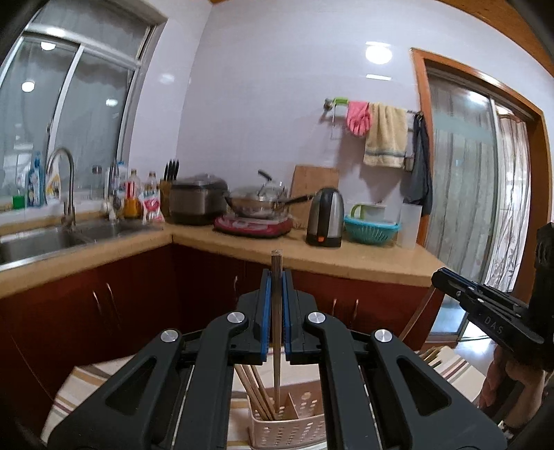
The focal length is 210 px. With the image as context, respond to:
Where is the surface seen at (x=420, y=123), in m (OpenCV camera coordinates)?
(0.797, -0.561, 0.896)

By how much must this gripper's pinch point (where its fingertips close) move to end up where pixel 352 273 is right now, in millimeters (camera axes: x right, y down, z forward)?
(232, 121, 493)

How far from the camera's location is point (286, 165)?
1235 mm

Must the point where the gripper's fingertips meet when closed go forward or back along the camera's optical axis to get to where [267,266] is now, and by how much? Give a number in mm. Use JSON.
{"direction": "forward", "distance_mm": 589}

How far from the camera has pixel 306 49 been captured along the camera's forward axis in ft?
3.548

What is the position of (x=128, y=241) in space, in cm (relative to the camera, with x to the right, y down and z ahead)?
(-53.2, 6.2, 62.8)

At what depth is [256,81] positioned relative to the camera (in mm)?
1217

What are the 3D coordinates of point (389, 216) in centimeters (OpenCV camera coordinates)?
(62.8, -4.1, 109.0)

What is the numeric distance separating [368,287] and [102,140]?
5.421 ft

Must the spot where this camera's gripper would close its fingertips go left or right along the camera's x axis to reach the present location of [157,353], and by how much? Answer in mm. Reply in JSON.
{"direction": "left", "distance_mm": 40}

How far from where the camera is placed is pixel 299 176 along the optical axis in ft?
3.912

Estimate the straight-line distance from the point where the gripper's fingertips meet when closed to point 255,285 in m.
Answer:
0.648

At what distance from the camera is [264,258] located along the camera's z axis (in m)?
0.706

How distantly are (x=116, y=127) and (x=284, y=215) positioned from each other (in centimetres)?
129.4

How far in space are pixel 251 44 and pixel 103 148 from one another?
50.70 inches

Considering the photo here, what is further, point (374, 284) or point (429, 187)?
point (429, 187)

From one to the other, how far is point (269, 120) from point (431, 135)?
996 millimetres

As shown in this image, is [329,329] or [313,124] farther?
[313,124]

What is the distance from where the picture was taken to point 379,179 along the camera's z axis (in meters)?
1.083

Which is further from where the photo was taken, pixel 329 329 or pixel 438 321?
pixel 438 321

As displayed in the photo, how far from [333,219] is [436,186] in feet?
3.437

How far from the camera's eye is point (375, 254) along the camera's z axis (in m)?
0.772

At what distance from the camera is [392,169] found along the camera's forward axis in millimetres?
1050

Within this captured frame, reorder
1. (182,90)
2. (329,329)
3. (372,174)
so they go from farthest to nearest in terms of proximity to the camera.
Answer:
(182,90) > (372,174) > (329,329)

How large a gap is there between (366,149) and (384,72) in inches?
22.83

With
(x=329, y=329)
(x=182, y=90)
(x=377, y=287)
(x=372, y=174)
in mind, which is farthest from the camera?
(x=182, y=90)

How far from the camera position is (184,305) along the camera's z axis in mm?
886
